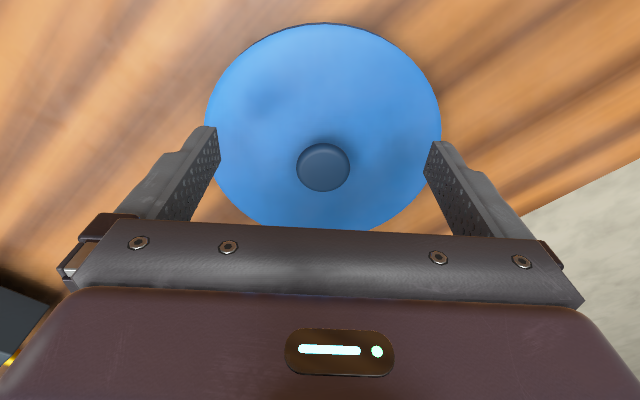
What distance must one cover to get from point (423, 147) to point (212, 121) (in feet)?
0.465

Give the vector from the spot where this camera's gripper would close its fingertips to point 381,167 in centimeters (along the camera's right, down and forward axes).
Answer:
(4.2, 0.3, 5.5)

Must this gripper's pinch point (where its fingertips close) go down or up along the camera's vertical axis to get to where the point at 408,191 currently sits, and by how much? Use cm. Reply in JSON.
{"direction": "down", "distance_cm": 2.0}

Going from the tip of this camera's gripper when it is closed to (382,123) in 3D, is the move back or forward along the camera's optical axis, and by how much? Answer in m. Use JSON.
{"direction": "forward", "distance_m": 0.035}

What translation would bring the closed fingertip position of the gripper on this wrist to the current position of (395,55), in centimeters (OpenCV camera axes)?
(4.1, -5.6, 1.1)

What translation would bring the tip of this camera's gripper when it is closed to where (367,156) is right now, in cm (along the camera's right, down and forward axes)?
(3.1, -0.4, 4.9)

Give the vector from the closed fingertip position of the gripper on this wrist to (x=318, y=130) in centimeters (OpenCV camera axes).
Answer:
(-0.3, -1.9, 3.7)

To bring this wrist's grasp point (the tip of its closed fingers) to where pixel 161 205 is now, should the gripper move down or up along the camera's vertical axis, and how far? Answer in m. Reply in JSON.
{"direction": "down", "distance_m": 0.028}

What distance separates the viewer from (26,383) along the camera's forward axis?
0.151 ft

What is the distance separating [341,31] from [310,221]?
13.9 cm

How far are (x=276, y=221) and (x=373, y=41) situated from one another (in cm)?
14.8

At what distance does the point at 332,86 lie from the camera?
0.182 meters

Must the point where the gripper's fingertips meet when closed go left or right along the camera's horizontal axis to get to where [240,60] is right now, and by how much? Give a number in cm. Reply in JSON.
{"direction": "left", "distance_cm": 4.8}

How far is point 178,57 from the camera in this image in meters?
0.181

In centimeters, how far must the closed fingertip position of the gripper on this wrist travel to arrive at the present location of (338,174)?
4.1

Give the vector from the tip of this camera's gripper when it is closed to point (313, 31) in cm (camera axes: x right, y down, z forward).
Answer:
(-0.6, -6.5, 0.3)

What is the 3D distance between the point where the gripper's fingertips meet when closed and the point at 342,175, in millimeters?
42

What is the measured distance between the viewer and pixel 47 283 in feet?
1.021

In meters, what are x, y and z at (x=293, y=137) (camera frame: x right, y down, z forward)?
(-0.018, -0.041, 0.201)

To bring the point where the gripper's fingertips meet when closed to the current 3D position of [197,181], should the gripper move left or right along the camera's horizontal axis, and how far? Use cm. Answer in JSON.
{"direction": "left", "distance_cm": 5.6}
